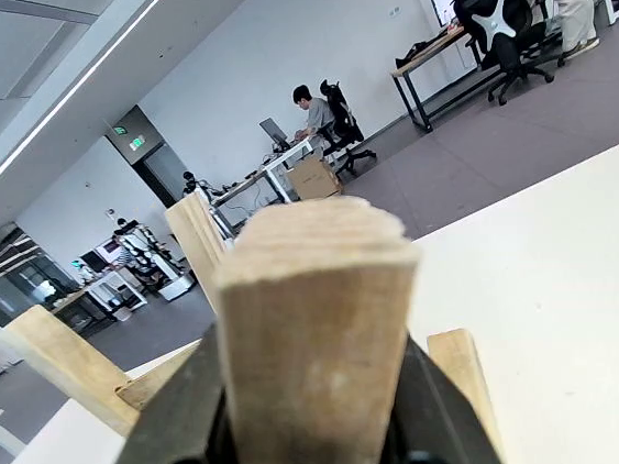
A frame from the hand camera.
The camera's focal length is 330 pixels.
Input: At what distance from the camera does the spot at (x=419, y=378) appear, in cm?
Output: 6.3 cm.
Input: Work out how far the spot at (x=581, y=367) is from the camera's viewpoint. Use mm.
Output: 211 mm, roughly.
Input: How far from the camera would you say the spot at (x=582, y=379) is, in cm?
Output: Its depth is about 20.4 cm.
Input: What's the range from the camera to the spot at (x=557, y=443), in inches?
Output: Its depth is about 7.2 in.
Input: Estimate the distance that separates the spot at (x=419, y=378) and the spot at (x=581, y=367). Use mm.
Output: roughly 229 mm
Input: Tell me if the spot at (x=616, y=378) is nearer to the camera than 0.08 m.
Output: no
